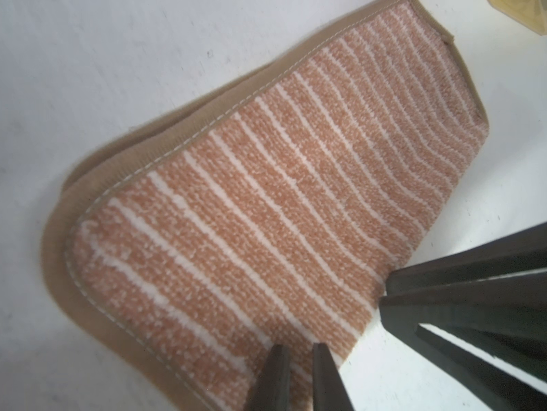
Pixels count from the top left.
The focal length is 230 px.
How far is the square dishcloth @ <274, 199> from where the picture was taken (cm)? Roughly 10.4cm.
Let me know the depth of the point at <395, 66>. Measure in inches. Maybe 6.1in.
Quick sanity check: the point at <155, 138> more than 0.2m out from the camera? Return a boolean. False
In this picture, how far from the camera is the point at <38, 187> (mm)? Maybe 77mm.
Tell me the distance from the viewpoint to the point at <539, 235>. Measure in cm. Approximately 7.9cm.
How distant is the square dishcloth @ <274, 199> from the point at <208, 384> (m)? roughly 0.073m
